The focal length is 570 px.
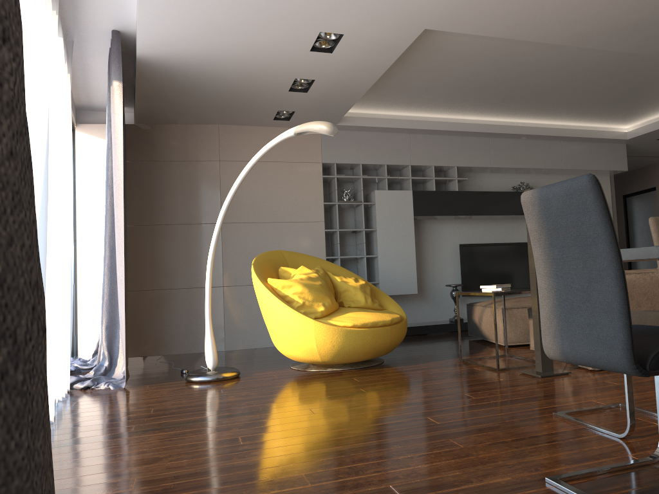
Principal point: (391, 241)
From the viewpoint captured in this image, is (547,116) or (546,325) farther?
(547,116)

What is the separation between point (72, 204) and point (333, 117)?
2.85 metres

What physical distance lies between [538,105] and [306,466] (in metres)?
5.69

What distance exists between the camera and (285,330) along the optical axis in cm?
418

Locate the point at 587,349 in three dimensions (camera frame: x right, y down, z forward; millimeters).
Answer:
(577, 320, 1672)

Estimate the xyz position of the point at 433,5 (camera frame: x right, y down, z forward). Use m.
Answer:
(0.28, -1.57, 3.78)

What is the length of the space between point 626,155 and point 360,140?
406 cm

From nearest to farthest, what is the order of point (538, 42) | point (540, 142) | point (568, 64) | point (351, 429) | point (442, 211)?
point (351, 429) → point (538, 42) → point (568, 64) → point (442, 211) → point (540, 142)

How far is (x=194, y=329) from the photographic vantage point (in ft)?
20.0

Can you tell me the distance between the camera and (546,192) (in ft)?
5.74

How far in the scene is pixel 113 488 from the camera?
2.01 meters

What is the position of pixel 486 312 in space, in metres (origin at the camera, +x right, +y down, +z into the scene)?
(0.94, 0.70, 5.62)

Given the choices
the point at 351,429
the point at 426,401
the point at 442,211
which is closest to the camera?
the point at 351,429

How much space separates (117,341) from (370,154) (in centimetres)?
360

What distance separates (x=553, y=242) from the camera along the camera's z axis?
69.8 inches

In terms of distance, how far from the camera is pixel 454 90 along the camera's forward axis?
6.10 metres

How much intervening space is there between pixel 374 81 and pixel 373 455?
3729 mm

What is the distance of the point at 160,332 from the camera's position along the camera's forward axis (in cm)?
603

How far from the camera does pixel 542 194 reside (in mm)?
1767

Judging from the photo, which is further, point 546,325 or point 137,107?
point 137,107

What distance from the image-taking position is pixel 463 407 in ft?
9.81

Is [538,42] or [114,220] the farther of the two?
[538,42]

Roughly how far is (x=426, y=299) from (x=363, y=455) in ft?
17.0
